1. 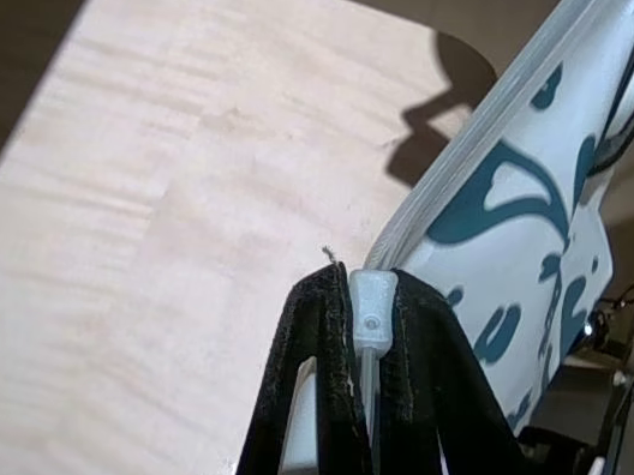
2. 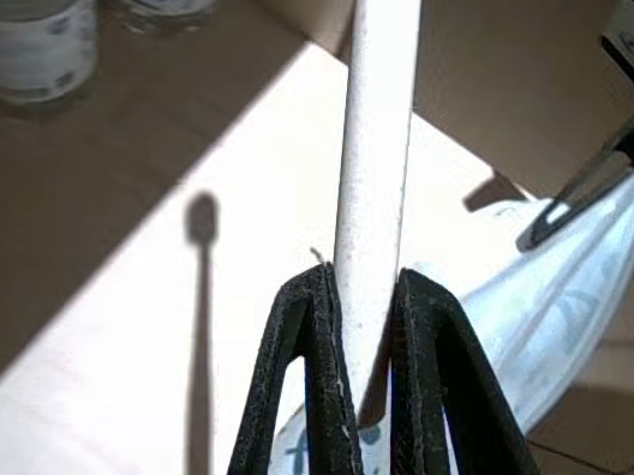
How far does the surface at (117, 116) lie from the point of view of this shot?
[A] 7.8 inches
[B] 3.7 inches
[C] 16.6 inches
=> C
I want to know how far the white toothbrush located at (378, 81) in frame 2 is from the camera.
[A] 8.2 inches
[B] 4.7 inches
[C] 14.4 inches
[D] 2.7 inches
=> B
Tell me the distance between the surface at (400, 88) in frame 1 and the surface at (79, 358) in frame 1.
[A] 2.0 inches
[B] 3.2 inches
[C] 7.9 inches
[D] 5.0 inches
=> C
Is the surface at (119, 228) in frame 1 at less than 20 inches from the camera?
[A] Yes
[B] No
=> A
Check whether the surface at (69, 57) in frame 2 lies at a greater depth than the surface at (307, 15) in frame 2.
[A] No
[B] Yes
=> A
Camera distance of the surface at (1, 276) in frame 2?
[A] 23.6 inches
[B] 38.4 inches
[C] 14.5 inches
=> C
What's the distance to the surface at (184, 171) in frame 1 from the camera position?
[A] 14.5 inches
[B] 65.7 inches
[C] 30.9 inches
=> A
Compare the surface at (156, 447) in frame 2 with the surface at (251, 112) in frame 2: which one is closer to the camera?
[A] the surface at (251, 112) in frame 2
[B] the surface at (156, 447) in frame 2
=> B
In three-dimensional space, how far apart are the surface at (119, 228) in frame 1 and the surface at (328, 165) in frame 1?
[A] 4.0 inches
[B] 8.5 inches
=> A
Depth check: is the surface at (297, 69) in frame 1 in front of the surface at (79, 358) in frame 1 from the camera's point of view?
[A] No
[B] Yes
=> A
